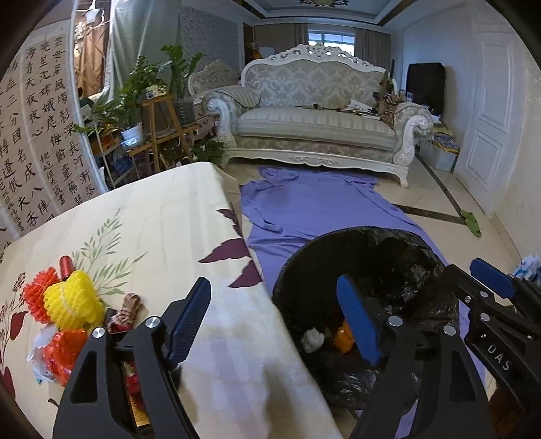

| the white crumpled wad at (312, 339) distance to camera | 32.0 cm |
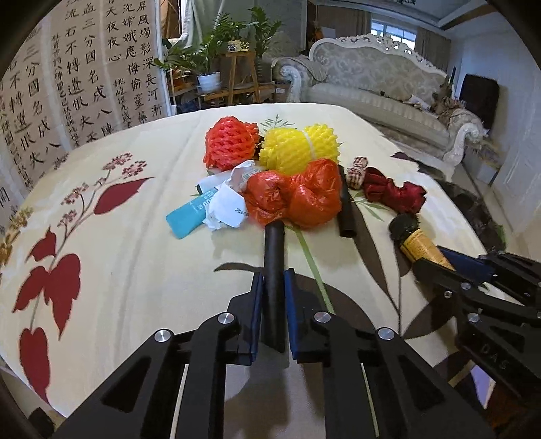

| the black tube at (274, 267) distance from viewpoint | 13.0 cm |
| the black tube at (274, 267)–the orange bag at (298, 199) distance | 4.9 cm |
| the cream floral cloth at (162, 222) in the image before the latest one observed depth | 24.5 cm |
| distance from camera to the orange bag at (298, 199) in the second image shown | 14.4 cm |
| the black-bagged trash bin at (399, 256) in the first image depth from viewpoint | 30.2 cm |
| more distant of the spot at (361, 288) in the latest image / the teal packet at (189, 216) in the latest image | The teal packet at (189, 216) in the latest image |
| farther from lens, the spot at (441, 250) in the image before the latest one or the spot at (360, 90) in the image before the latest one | The spot at (360, 90) in the image before the latest one |
